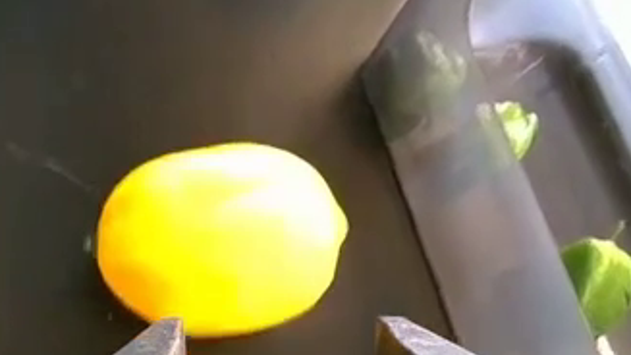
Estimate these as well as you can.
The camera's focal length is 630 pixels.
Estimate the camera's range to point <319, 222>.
Approximately 16.9 cm.

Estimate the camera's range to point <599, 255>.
Approximately 23.5 cm.

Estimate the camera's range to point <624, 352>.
Approximately 27.2 cm.

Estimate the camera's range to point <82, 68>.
Approximately 20.5 cm.

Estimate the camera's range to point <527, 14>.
Approximately 29.4 cm.

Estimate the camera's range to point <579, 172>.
Approximately 30.2 cm.

